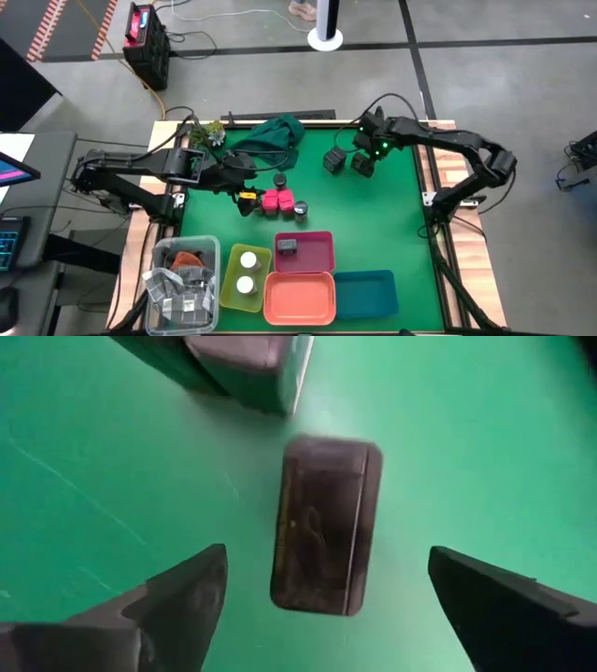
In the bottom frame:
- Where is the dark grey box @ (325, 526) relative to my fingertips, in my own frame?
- 0.3 cm left, 1.6 cm up and 0.8 cm back.
